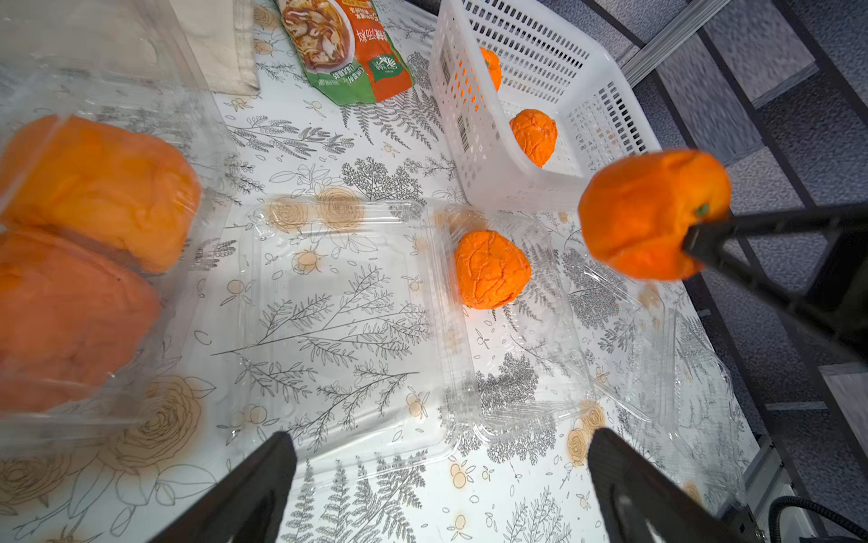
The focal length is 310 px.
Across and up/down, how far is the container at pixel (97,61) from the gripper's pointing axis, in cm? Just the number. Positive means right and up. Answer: -22.2, 11.2
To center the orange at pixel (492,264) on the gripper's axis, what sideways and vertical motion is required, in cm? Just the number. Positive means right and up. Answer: 4.5, -2.3
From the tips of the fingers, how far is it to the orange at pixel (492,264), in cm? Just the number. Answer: 17.2
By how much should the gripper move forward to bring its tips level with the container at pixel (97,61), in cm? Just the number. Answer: 17.2
